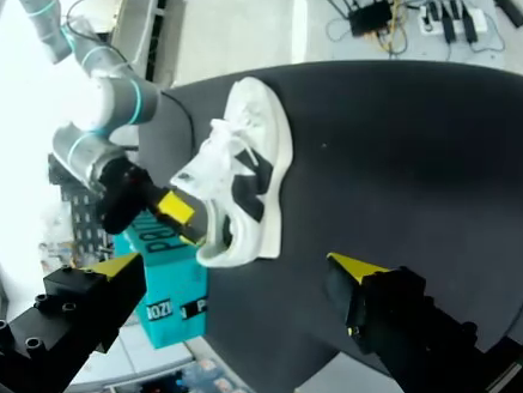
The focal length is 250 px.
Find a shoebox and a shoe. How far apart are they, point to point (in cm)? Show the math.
Shoebox: pixel (171, 307), depth ≈ 52.1 cm
Shoe: pixel (236, 174), depth ≈ 34.4 cm
Gap in the image plane ≈ 36.2 cm
Depth gap = 52.1 - 34.4 = 17.7 cm
Distance = √(gap in the image plane² + depth gap²) = √(36.2² + 17.7²) = 40.3 cm
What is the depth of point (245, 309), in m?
0.454
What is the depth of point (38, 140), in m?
2.397
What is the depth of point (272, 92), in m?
0.367
